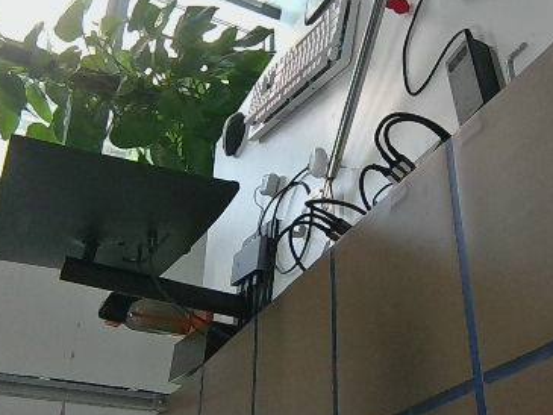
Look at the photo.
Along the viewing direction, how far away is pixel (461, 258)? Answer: 59.8 cm.
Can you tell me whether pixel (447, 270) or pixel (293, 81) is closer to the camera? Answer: Pixel (447, 270).
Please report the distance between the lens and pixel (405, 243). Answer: 69.4 cm.
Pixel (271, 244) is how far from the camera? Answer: 123.7 cm.
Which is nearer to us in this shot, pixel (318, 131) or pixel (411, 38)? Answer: Pixel (411, 38).
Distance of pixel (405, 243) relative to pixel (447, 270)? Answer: 8.7 cm.
